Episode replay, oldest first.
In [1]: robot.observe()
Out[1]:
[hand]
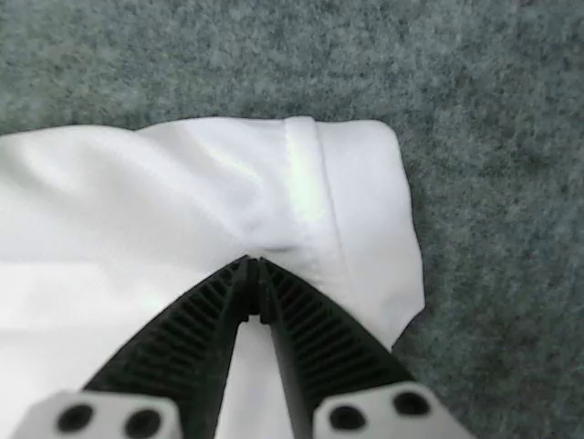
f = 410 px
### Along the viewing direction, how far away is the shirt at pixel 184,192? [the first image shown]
11.4 cm

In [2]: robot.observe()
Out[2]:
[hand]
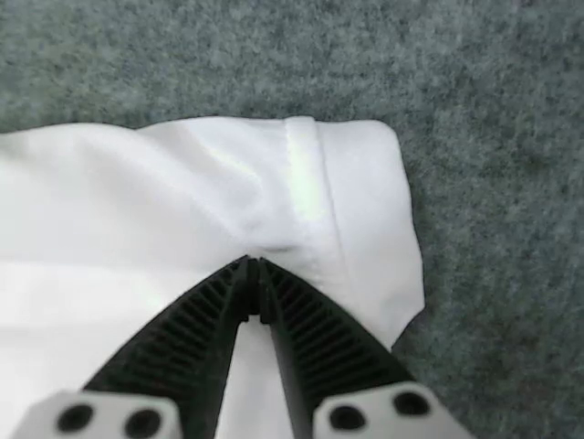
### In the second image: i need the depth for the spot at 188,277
11.9 cm

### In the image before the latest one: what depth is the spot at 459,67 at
11.4 cm

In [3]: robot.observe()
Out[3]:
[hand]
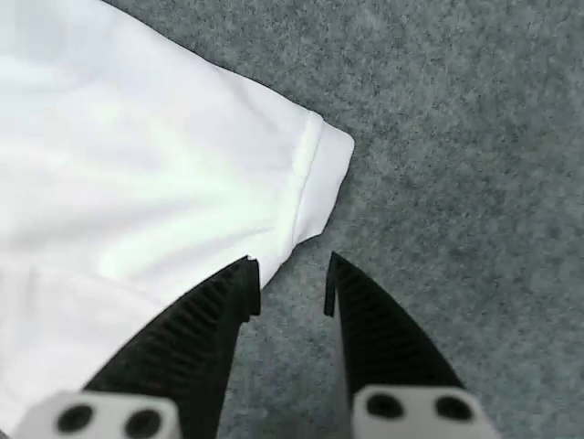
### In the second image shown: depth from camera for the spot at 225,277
11.3 cm

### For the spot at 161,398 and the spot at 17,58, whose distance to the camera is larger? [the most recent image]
the spot at 17,58

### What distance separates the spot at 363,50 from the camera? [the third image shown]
21.1 cm

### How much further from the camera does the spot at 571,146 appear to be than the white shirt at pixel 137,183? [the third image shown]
3.8 cm

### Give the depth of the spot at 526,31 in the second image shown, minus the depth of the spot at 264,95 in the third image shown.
-9.4 cm

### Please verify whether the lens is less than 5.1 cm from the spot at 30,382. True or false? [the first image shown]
false

